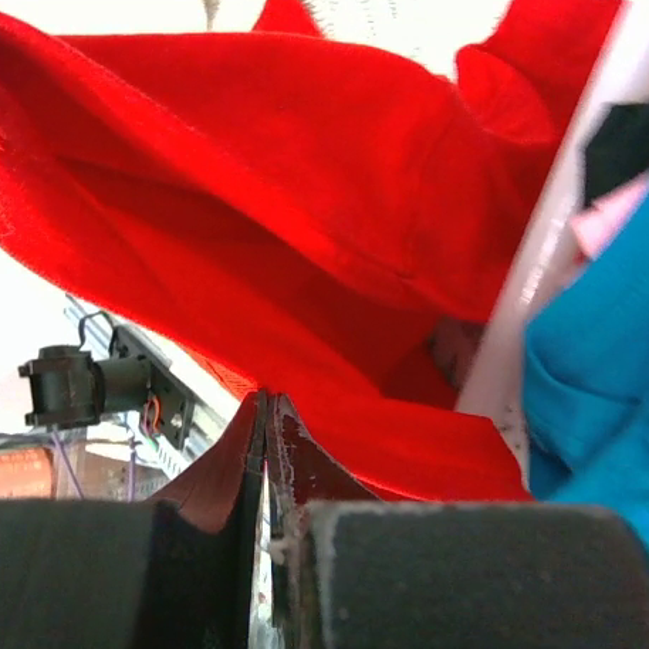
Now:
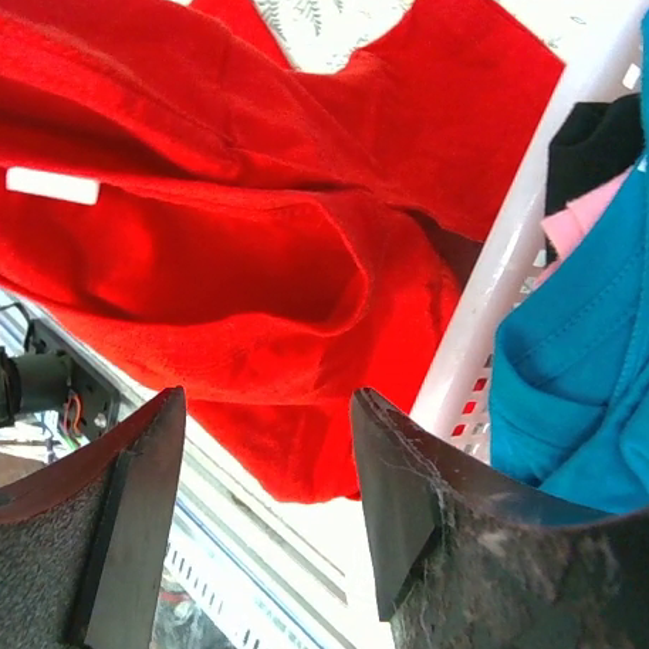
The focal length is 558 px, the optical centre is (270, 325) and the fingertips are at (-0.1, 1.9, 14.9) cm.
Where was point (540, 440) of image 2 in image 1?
[569, 434]
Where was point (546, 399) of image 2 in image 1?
[574, 394]
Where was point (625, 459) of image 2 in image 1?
out of view
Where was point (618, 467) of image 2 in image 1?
out of view
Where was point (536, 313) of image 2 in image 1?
[564, 312]
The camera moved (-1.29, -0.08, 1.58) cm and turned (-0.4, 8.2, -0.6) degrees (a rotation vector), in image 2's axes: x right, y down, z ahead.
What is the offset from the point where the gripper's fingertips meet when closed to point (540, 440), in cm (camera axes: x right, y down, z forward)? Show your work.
Match in image 1: (569, 434)
Lens distortion: small
Corrected for the turn = (569, 434) rotated by (0.4, -8.2, 0.6) degrees = (472, 426)
Disparity in x = 472 - 540 = -68 px
Pixels from centre = 472 - 270 = 202 px
Depth = (focal length * move right - pixels from centre * move ahead) / disparity = (558 * (-1.29) - 202 * 1.58) / (-68) = (-719.82 - 319.16) / (-68) = -1038.98 / (-68) = 15.3 cm
Right of the camera = (x - centre x) * depth / focal length = (540 - 270) * 15.3 / 558 = 7.4 cm
Down from the camera = (y - centre y) * depth / focal length = (440 - 325) * 15.3 / 558 = 3.2 cm
From the fingertips = (right, down, depth) - fingertips = (7.4, 3.2, 15.3) - (-0.1, 1.9, 14.9) = (7.5, 1.3, 0.4) cm
Between the fingers? no
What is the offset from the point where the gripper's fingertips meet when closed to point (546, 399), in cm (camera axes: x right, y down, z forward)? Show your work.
Match in image 1: (574, 394)
Lens distortion: small
Corrected for the turn = (574, 394) rotated by (0.4, -8.2, 0.6) degrees = (476, 388)
Disparity in x = 476 - 546 = -70 px
Pixels from centre = 476 - 270 = 206 px
Depth = (focal length * move right - pixels from centre * move ahead) / disparity = (558 * (-1.29) - 206 * 1.58) / (-70) = (-719.82 - 325.48) / (-70) = -1045.3 / (-70) = 14.9 cm
Right of the camera = (x - centre x) * depth / focal length = (546 - 270) * 14.9 / 558 = 7.4 cm
Down from the camera = (y - centre y) * depth / focal length = (399 - 325) * 14.9 / 558 = 2.0 cm
From the fingertips = (right, down, depth) - fingertips = (7.4, 2.0, 14.9) - (-0.1, 1.9, 14.9) = (7.5, 0.1, 0.0) cm
Between the fingers? no
